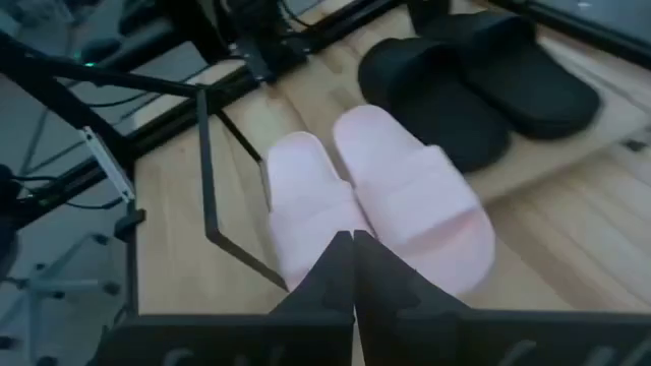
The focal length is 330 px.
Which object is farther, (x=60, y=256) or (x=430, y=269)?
(x=60, y=256)

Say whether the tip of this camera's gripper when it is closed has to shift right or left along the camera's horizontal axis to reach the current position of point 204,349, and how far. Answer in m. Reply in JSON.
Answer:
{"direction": "left", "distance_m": 0.023}

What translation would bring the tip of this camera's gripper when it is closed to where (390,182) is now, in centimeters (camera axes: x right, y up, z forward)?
(5.0, 2.1, 19.3)

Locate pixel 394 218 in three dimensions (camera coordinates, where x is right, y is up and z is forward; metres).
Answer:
(0.062, -0.029, 0.293)

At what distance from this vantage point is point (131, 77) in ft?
1.872

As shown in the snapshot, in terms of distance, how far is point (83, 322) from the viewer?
5.246 feet

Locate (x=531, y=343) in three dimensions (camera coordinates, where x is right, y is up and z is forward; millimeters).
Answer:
(23, -18, 36)

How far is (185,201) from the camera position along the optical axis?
0.550m

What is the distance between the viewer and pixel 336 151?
0.435 meters

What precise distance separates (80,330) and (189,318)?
205.3cm

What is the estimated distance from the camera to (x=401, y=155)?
0.341 m

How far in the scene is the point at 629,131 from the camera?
1.061ft

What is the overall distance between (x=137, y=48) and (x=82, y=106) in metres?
0.384

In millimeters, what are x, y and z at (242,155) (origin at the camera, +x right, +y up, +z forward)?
(-141, 53, 571)

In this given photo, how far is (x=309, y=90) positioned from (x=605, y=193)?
45.6 cm

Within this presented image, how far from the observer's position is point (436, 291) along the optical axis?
6.7cm

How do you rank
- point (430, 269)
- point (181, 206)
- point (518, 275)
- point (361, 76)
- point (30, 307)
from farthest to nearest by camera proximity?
point (30, 307)
point (181, 206)
point (361, 76)
point (518, 275)
point (430, 269)

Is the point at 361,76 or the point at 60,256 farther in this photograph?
the point at 60,256

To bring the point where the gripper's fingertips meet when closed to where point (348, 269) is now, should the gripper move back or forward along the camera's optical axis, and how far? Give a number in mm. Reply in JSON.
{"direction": "back", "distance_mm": 34}

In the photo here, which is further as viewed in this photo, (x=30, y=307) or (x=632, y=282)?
(x=30, y=307)

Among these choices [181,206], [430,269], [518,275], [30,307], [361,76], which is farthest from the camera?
[30,307]

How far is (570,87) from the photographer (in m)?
0.336

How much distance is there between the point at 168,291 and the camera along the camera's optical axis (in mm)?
455

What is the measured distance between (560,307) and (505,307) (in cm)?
4.6

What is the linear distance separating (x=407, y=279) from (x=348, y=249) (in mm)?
21

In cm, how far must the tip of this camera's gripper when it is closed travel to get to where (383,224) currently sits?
19.3

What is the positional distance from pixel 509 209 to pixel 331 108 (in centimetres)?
31.7
